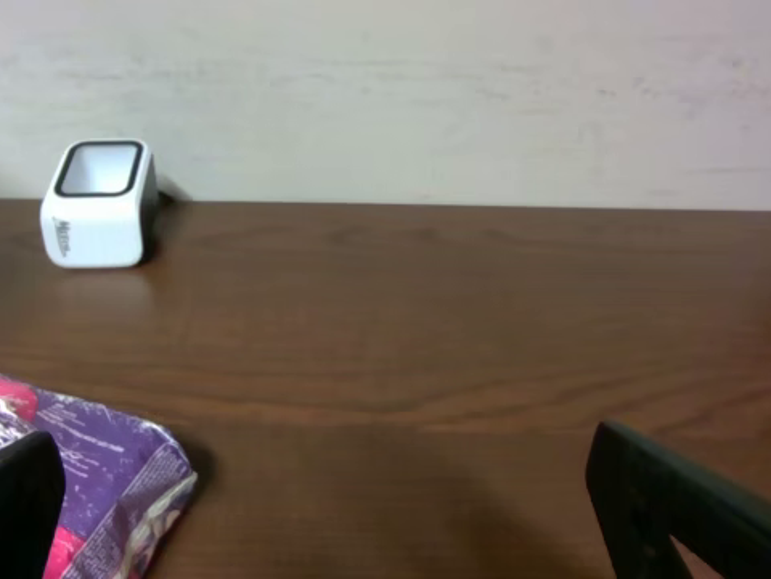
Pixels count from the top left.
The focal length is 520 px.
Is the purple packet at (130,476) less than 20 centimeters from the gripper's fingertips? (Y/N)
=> Y
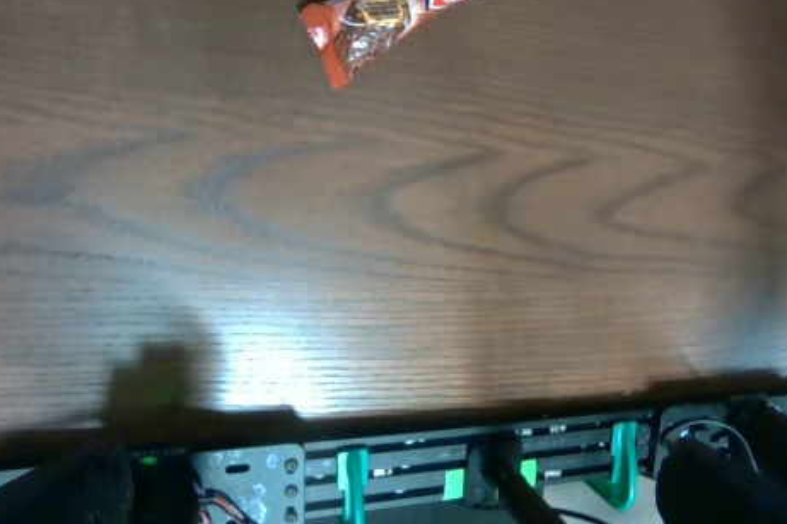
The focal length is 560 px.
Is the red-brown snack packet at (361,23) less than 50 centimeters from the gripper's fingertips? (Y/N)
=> Y
